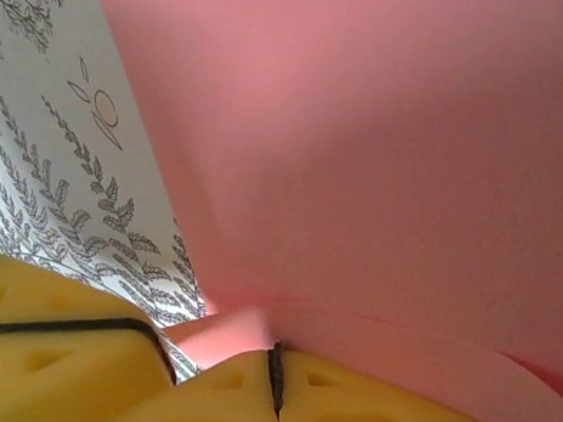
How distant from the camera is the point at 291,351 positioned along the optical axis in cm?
9.1

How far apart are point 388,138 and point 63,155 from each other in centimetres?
9.0

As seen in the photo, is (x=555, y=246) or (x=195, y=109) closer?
(x=555, y=246)

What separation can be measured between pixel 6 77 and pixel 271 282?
0.090 meters

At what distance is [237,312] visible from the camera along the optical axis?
0.100 m

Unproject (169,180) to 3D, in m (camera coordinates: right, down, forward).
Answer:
(-0.020, -0.005, 0.098)

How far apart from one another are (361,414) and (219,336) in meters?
0.039

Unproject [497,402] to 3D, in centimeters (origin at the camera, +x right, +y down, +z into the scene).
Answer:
(2.5, 2.2, 6.6)

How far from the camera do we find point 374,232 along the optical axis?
0.069m

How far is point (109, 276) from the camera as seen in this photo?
5.46 inches

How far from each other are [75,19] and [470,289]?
0.264 feet

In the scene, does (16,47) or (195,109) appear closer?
(195,109)

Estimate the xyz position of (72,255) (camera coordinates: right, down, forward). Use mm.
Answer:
(-57, 12, 152)

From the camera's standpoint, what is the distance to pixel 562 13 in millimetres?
43

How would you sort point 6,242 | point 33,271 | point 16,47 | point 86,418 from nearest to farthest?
1. point 86,418
2. point 33,271
3. point 16,47
4. point 6,242

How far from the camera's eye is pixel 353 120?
0.063 meters

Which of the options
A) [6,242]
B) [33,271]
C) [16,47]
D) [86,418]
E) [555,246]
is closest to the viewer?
[555,246]

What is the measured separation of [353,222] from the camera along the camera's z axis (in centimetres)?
7.1

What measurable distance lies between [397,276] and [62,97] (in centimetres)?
8.2

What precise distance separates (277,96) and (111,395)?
0.150 feet

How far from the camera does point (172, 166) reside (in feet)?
0.313

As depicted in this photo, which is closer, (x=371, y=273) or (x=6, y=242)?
(x=371, y=273)

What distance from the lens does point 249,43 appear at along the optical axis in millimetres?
70
